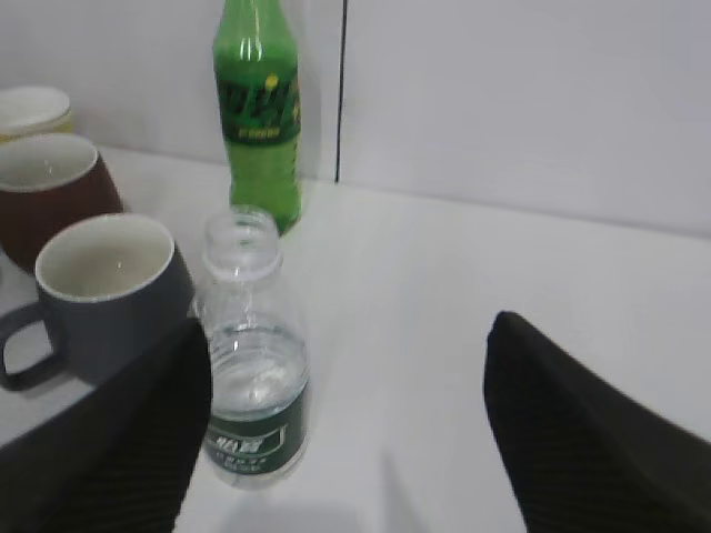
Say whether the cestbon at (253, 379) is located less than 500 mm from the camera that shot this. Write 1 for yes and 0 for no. 1
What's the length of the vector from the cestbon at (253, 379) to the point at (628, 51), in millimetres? 399
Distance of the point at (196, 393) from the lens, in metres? 0.109
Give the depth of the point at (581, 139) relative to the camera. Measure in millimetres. 496
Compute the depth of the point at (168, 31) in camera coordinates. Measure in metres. 0.515
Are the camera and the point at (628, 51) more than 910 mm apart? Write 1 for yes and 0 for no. 0
